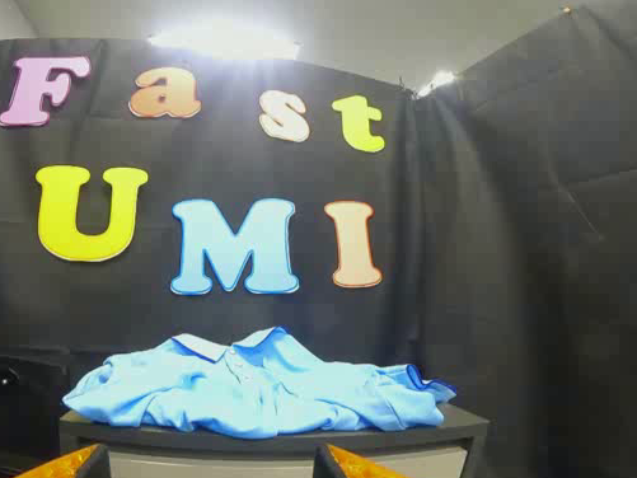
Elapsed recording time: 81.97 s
Of point [40, 275] and the blue shirt at [257, 387], which is a longer way from the camera?
Point [40, 275].
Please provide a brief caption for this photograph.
Robot gripper facing clothing beneath colourful lettering
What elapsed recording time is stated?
The stated elapsed recording time is 81.97 s.
How far into the scene is point [337, 407], counting from the camera? I need it in meters.
Approx. 0.338 m.
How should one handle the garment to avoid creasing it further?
Lift it gently and smooth it flat.
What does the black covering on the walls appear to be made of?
It appears to be made of fabric.
